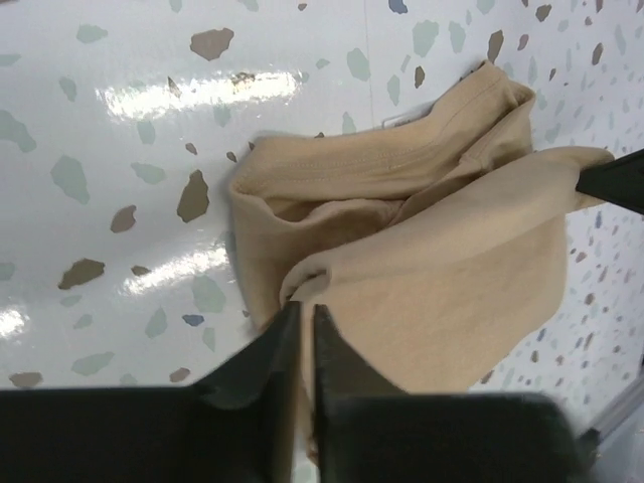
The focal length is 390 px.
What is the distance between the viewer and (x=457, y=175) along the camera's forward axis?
0.849 feet

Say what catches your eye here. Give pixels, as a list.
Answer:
- cloth [423, 272]

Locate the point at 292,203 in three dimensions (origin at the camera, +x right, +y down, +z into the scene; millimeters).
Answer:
(-19, -22, 210)

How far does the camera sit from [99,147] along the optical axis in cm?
16.2

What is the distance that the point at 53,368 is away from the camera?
17.4cm

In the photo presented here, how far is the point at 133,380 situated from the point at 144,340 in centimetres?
2.2

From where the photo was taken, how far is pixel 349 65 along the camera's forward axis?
0.214 metres

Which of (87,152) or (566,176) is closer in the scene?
(87,152)

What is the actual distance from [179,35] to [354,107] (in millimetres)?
97

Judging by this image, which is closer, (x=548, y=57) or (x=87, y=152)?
(x=87, y=152)

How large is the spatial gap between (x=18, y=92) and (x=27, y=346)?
0.104 m

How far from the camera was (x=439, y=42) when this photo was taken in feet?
0.798

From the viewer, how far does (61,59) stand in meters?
0.148

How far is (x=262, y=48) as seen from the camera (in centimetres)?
18.7

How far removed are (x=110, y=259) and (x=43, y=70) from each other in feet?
0.256

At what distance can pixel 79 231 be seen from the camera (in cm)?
16.6

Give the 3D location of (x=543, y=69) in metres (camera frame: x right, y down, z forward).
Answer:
(0.170, -0.138, 0.305)

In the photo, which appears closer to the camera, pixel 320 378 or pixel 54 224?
pixel 320 378
